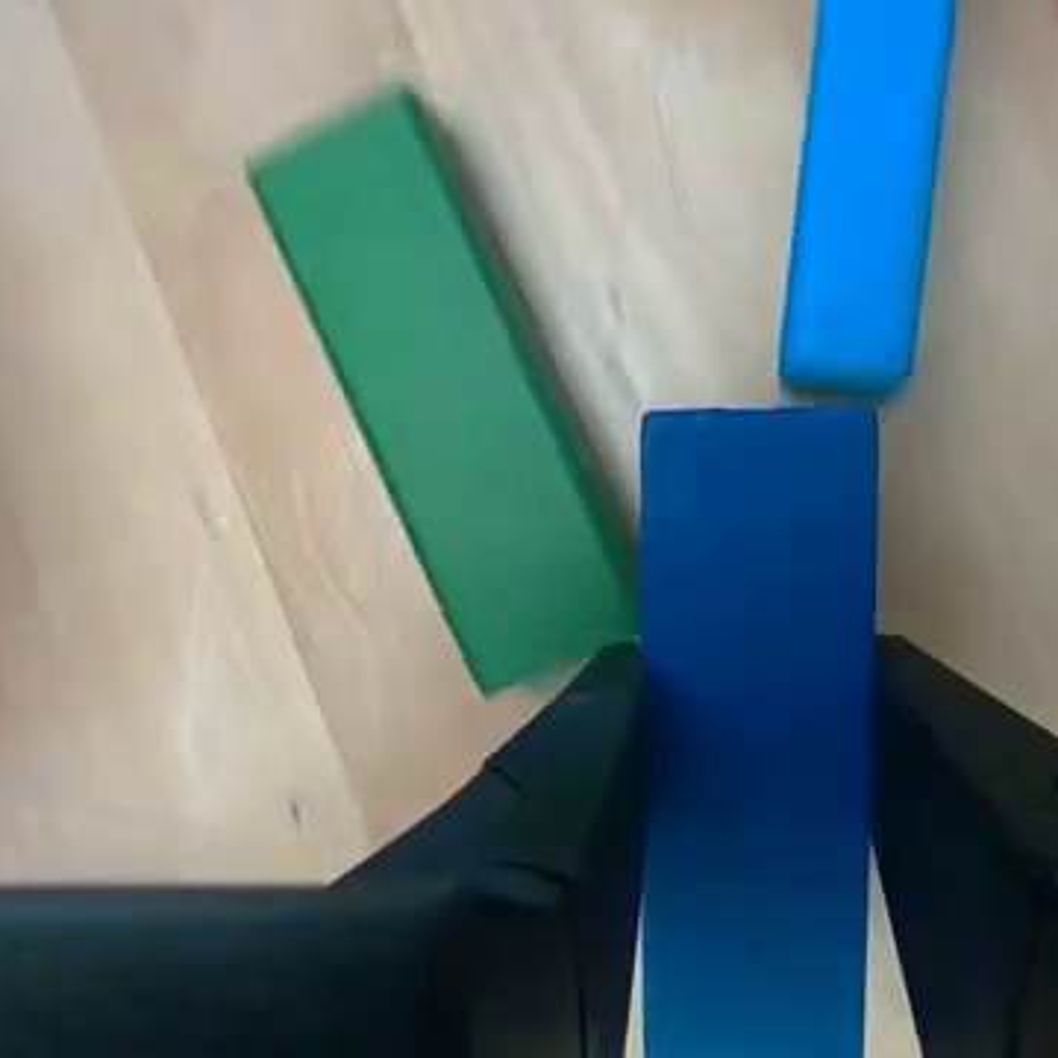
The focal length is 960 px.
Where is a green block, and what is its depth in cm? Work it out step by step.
Position in the image: (409, 298)
Edges: (332, 128), (572, 655)
Size in the image = sqrt((572 - 332)^2 + (655 - 128)^2) = 579 px
True size ≈ 7.2 cm
Distance = focal length * true size / size in the image = 960 * 7.2 / 579 = 11.9 cm
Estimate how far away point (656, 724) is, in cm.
9.4
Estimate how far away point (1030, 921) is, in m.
0.06
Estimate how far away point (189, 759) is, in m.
0.14
